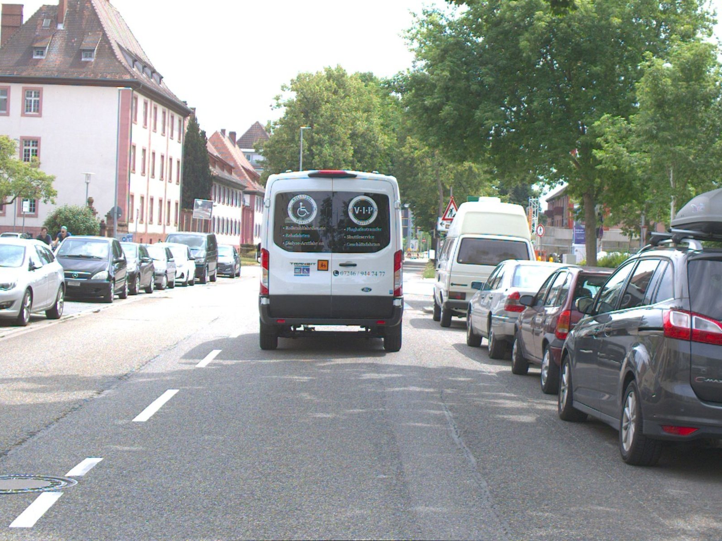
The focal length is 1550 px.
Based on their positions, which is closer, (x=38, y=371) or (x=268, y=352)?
(x=38, y=371)

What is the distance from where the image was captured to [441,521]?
8.51 m

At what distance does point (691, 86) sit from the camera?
1279 inches

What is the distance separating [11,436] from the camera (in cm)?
1200

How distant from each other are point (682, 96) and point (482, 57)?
37.4 ft

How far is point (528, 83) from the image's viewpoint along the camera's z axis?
44866 mm

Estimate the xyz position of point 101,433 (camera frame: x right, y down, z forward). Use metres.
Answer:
(-2.04, 1.28, 12.14)

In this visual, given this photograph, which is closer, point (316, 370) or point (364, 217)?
point (316, 370)

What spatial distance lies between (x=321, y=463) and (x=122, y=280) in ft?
88.7

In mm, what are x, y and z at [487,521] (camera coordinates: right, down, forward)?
(696, 1380, 8549)

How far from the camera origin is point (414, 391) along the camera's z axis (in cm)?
1613

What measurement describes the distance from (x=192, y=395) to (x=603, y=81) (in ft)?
94.3

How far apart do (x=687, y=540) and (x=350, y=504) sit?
1927 millimetres

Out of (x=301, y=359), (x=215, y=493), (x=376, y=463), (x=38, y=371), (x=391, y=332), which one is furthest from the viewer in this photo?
(x=391, y=332)

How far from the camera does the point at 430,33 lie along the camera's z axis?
42.6 meters

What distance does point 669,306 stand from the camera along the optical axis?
1152 cm

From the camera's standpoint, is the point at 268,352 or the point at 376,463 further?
the point at 268,352

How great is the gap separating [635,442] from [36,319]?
16.8m

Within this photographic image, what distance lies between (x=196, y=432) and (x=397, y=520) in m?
4.07

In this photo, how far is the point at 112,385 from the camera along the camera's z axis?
1637 centimetres

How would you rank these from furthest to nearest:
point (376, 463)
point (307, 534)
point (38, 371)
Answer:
point (38, 371) → point (376, 463) → point (307, 534)

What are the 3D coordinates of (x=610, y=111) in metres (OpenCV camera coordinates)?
(6.68, -4.22, 41.34)

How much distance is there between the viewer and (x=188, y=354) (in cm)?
2079
